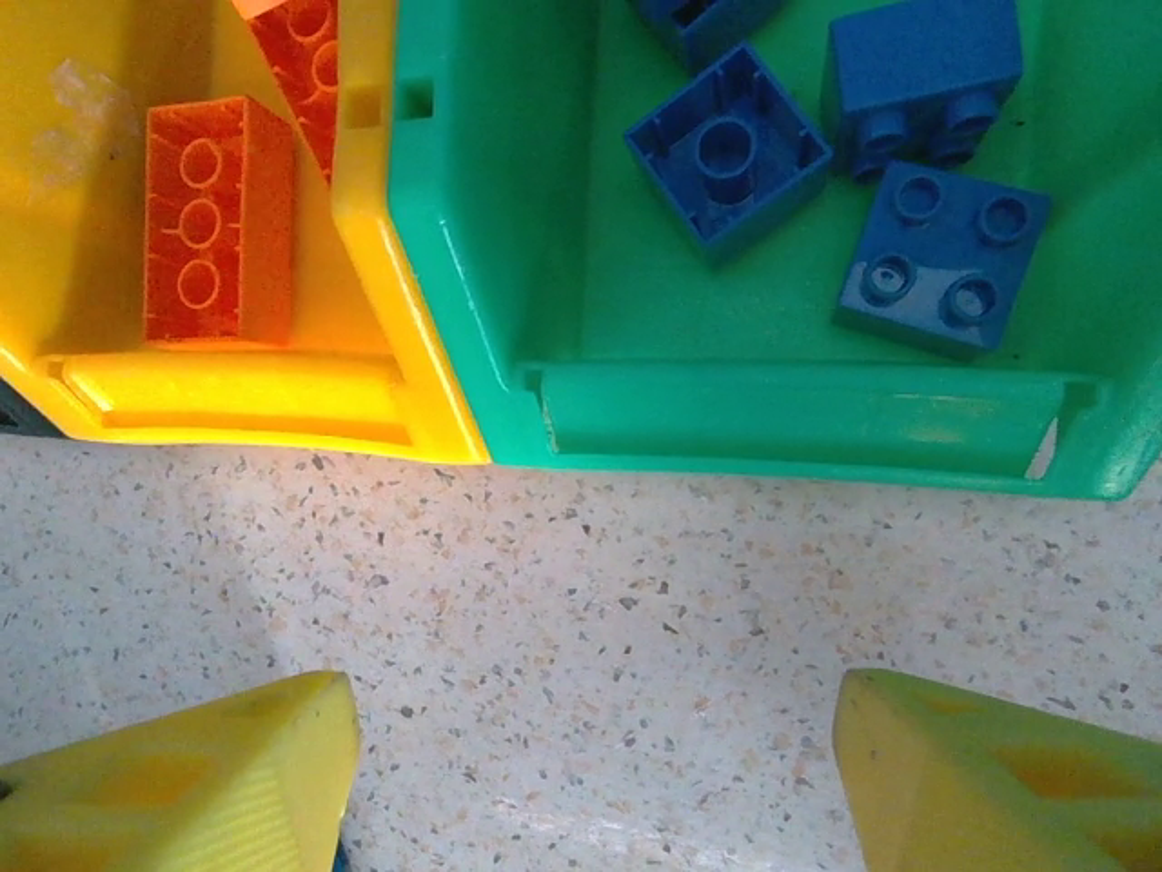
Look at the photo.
The real-world length of the orange lego at x=220, y=162 comes to approximately 62 mm.
The real-world distance between the blue brick at x=732, y=153 and the orange lego at x=220, y=162 is approximately 130 mm.
For the orange lego at x=220, y=162, the width is 37 mm.
